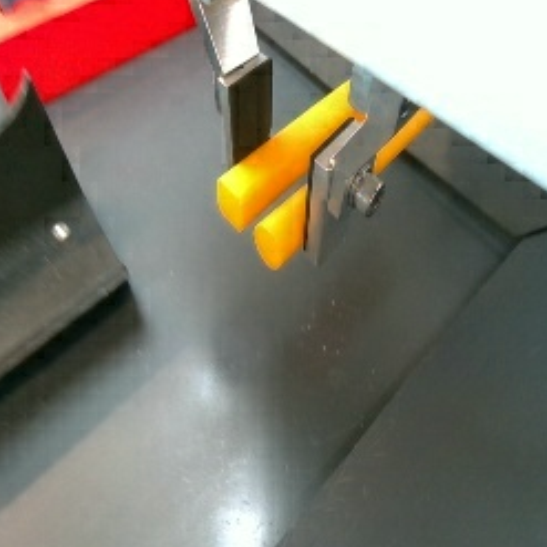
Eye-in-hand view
**What is the distance between the camera and the point at (233, 359)? A rough figure will do.**
20 centimeters

**How much farther than the point at (262, 448) is the point at (164, 275) from the camera? A rough figure will do.**
5 centimeters

**How do the point at (182, 47) and the point at (45, 308) compare, which is closer to the camera?**
the point at (45, 308)

